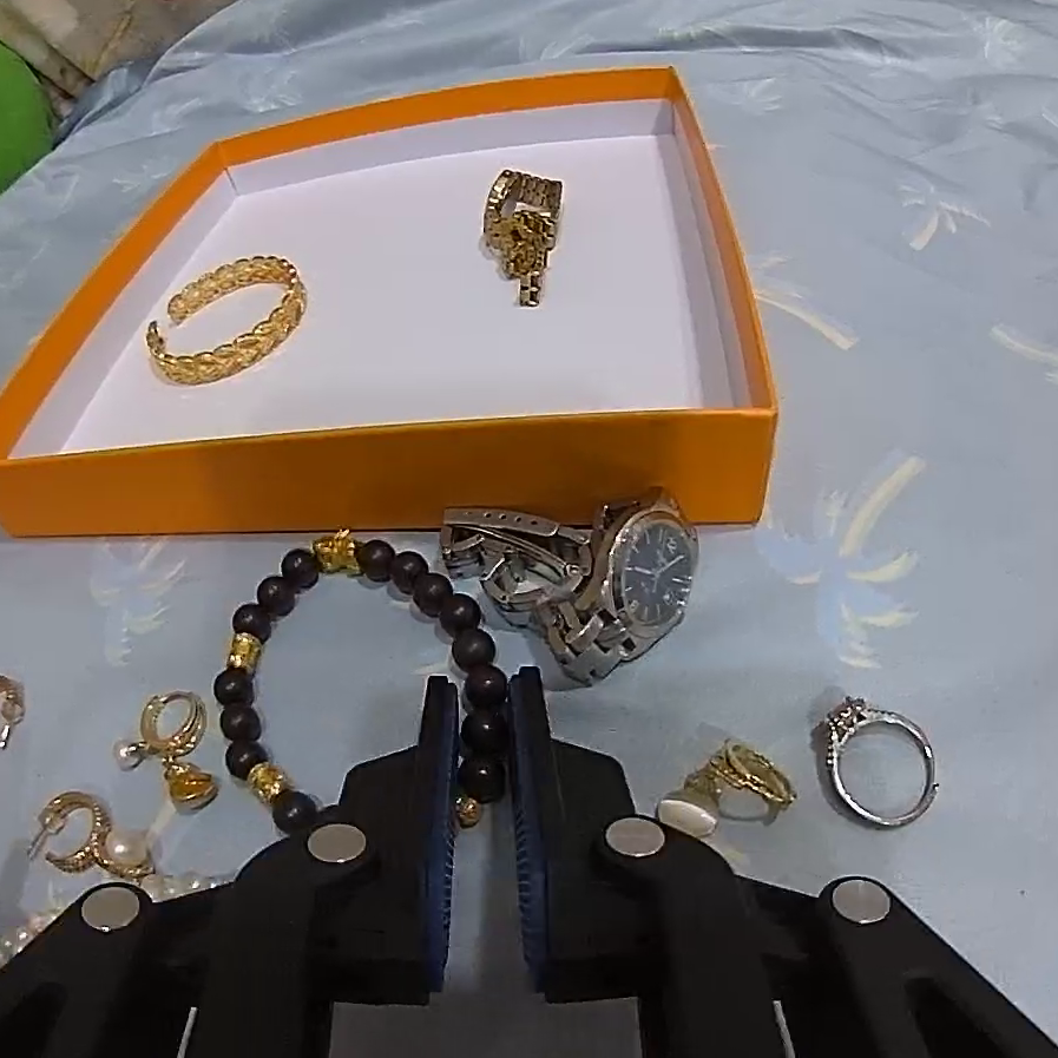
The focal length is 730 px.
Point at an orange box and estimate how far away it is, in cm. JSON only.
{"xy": [632, 379], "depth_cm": 17.6}
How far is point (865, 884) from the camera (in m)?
0.066
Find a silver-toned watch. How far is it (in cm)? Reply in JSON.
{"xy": [599, 592], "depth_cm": 12.1}
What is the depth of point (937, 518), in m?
0.132
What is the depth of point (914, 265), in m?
0.186
